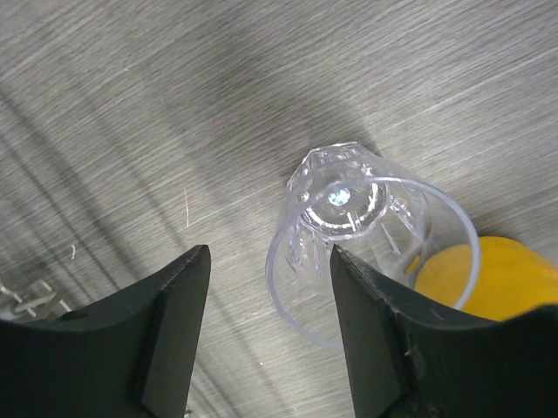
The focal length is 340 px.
<question>Tell me which of the spot at pixel (250, 286) and the yellow mug at pixel (488, 279) is more distant from the lens.</question>
<answer>spot at pixel (250, 286)</answer>
<question>Depth estimate for the table at pixel (130, 105), please. (Unit: meters) A rough figure will do. Just the number.</question>
<answer>0.20</answer>
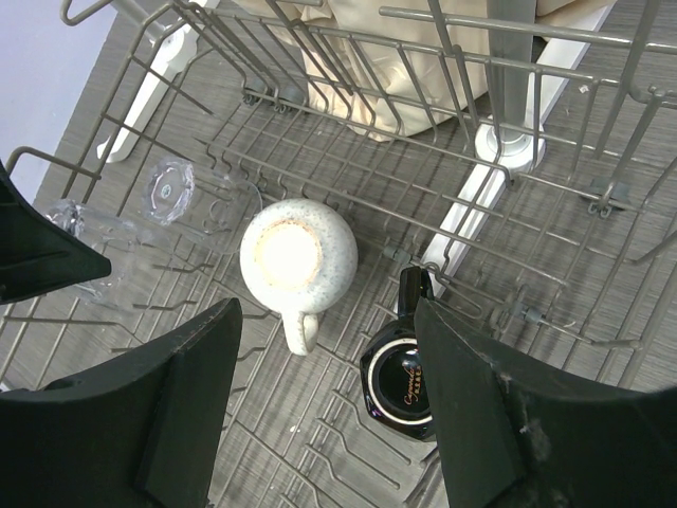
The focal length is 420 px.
<question>Tell me which of the spot at pixel (366, 383) and the spot at pixel (536, 175) is more distant from the lens.</question>
<answer>spot at pixel (536, 175)</answer>
<question>Depth estimate for the spot at pixel (522, 167), please. (Unit: meters) A rough figure will do. Just the number.</question>
<answer>0.35</answer>
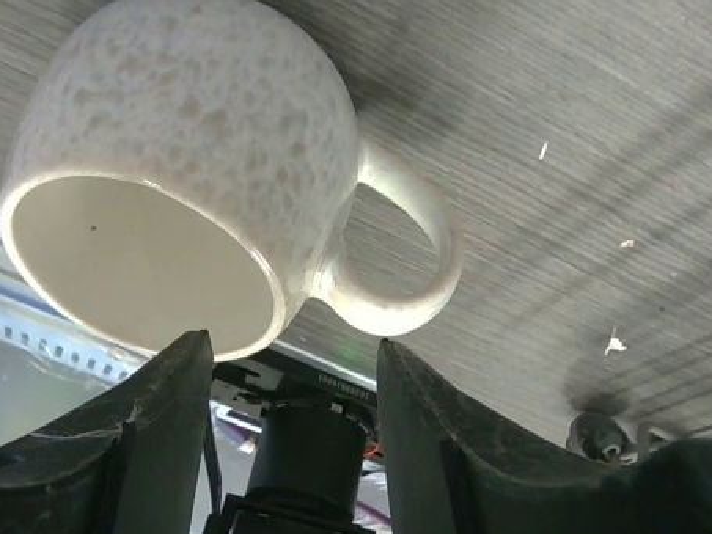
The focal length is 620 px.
<question>Tell me which of the round-bellied white mug at pixel (192, 134) and the spot at pixel (73, 459) is more distant from the lens.</question>
<answer>round-bellied white mug at pixel (192, 134)</answer>
<question>Depth estimate for the spot at pixel (318, 212), please. (Unit: meters) A rough figure will do. Just the number.</question>
<answer>0.15</answer>
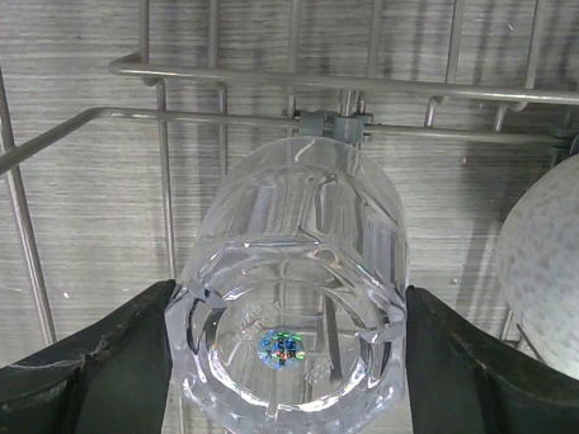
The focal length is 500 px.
<question>Tell me which of the spot at pixel (179, 361) and the spot at pixel (438, 244) is more distant from the lens.</question>
<answer>spot at pixel (438, 244)</answer>
<question>Depth estimate for the tumbler at pixel (293, 302), please. (Unit: meters) A rough figure will do. Just the number.</question>
<answer>0.13</answer>
